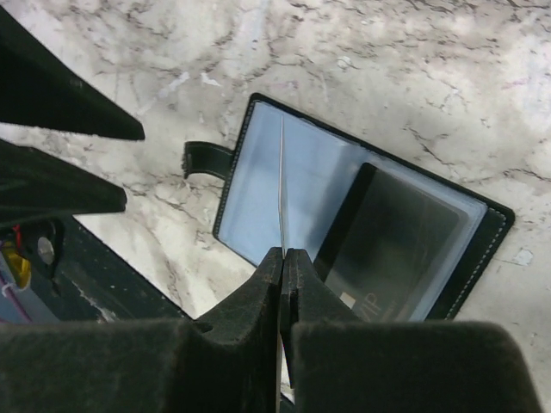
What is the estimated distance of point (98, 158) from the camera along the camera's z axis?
1.104 ft

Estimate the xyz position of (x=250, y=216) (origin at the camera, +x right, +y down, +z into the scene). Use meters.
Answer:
(-0.015, 0.006, 0.236)

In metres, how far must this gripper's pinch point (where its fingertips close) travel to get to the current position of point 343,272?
0.064

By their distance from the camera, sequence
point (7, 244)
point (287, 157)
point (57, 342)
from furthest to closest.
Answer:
point (7, 244), point (287, 157), point (57, 342)

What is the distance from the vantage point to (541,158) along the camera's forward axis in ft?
0.493

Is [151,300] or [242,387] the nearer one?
[242,387]

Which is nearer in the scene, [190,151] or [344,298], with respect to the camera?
[344,298]

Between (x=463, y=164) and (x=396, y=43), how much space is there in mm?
67

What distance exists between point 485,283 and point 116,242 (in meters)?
0.296

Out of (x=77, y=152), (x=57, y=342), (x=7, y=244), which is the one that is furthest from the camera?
(x=7, y=244)

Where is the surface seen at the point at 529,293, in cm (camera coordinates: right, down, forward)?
(11.7, 4.0, 16.1)

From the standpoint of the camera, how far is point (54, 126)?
19.0 cm

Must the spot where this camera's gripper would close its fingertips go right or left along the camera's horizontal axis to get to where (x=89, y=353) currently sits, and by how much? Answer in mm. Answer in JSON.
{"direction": "left", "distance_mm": 21}

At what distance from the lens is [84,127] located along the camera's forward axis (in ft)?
0.621

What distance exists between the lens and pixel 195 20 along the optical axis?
24.9 centimetres

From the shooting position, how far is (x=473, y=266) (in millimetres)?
167

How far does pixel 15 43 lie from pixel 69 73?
0.067ft

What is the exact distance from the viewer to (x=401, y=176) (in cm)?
17.8

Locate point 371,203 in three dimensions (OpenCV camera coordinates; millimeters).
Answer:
(49, -1, 187)

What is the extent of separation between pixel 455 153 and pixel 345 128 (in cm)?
5.8

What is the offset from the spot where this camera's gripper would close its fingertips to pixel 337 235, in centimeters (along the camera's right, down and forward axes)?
(2.9, -0.4, 5.2)

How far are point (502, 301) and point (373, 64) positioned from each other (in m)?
0.132

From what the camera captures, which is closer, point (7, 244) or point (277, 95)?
point (277, 95)

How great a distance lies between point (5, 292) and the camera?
18.98 inches

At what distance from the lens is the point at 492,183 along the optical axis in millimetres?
163

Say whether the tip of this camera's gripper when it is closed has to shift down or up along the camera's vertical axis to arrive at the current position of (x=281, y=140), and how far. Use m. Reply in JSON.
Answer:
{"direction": "up", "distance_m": 0.057}

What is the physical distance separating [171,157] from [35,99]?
112mm
